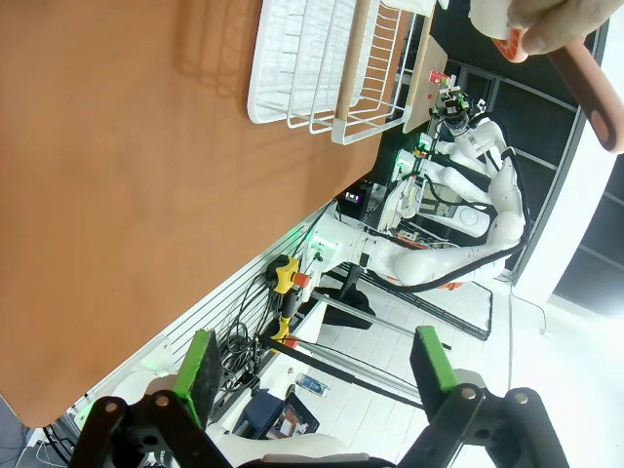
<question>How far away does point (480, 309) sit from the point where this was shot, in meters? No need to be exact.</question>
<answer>I'd estimate 4.04 meters.</answer>
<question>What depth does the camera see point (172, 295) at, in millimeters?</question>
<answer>Its depth is about 431 millimeters.</answer>
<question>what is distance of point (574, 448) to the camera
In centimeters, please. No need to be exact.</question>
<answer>Around 228 centimeters.</answer>
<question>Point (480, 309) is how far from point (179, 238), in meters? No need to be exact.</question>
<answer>Roughly 4.38 meters.</answer>
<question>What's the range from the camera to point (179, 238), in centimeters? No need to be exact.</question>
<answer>I'd estimate 41 centimeters.</answer>
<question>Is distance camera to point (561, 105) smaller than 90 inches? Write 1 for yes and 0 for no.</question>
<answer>0</answer>
